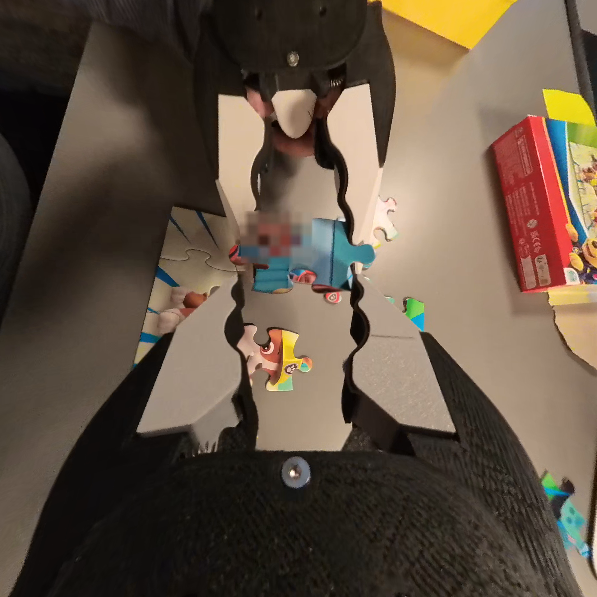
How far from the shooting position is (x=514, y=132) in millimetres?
271

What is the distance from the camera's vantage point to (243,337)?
196mm

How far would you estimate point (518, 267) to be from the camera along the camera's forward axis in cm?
26.8

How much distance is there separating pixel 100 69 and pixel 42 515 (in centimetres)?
30.6

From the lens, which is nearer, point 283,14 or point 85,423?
point 283,14

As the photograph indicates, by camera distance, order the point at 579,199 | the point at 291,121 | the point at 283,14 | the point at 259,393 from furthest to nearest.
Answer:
1. the point at 579,199
2. the point at 259,393
3. the point at 291,121
4. the point at 283,14

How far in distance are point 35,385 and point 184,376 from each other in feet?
0.545

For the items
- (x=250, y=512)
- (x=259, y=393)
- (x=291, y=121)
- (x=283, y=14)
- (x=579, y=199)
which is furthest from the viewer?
(x=579, y=199)

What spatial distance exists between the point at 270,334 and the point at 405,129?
26.2 centimetres

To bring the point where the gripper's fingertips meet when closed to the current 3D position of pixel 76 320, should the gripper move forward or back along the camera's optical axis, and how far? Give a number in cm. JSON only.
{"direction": "forward", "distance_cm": 2.2}

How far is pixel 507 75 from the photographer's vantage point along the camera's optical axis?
12.78 inches

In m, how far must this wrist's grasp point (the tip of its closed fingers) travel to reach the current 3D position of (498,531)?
0.127

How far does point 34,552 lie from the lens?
1.71 inches

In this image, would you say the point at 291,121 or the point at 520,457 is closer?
the point at 520,457

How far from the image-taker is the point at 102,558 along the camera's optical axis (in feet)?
0.131

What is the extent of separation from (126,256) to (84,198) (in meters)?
0.055

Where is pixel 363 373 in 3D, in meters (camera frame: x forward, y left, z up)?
(0.076, -0.020, -0.023)

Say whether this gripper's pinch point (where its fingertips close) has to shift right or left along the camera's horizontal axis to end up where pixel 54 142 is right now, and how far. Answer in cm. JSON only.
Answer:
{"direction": "left", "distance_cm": 27.7}

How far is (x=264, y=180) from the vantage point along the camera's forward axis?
225 mm

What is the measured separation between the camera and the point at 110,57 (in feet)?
0.700

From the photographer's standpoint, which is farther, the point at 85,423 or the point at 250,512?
the point at 85,423

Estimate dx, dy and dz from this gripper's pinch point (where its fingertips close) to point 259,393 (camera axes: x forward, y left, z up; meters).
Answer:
(0.039, 0.029, -0.087)

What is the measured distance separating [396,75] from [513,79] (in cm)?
17.8

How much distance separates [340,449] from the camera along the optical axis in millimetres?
198

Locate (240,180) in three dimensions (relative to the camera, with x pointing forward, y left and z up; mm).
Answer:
(142, 33, 67)

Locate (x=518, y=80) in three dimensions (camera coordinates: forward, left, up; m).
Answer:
(0.327, -0.287, 0.285)

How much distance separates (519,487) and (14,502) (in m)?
0.253
